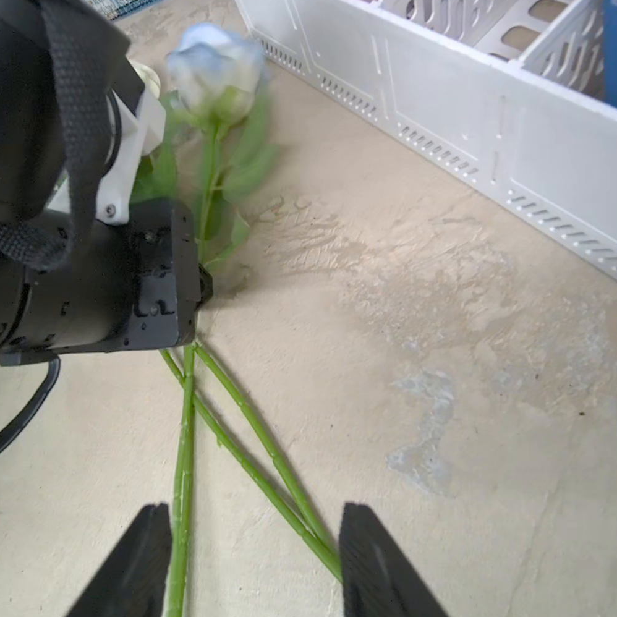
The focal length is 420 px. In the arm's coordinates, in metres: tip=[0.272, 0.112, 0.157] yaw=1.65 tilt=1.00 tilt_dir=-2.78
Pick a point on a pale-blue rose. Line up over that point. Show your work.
Pale-blue rose: at (212, 70)
Where the gripper would land: (368, 530)
Error right in the image ≈ -0.064 m
Error up in the image ≈ 0.270 m
Image right, in the arm's axes = (cos(yaw), sin(yaw)) = (cos(1.65), sin(1.65)) = (-0.079, 0.997)
Image up, in the arm's axes = (-sin(yaw), cos(yaw)) = (-0.997, -0.079)
Move = error right * image right + error up * image up = -0.064 * (-0.079, 0.997) + 0.270 * (-0.997, -0.079) = (-0.264, -0.085) m
Target = tip + move = (0.272, 0.112) + (-0.264, -0.085) = (0.008, 0.027) m
Length of the move = sqrt((-0.264)^2 + (-0.085)^2) = 0.277 m
Lined up before the move (within 0.02 m)? 0.277 >= 0.02, so no
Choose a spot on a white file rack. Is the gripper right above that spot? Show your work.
White file rack: at (469, 119)
Where the gripper would land: (368, 530)
Error right in the image ≈ 0.082 m
Error up in the image ≈ 0.174 m
Image right, in the arm's axes = (cos(yaw), sin(yaw)) = (cos(1.65), sin(1.65)) = (-0.079, 0.997)
Image up, in the arm's axes = (-sin(yaw), cos(yaw)) = (-0.997, -0.079)
Move = error right * image right + error up * image up = 0.082 * (-0.079, 0.997) + 0.174 * (-0.997, -0.079) = (-0.180, 0.068) m
Target = tip + move = (0.272, 0.112) + (-0.180, 0.068) = (0.092, 0.180) m
Length of the move = sqrt((-0.180)^2 + 0.068^2) = 0.192 m
Lined up (within 0.02 m)? 0.192 >= 0.02, so no
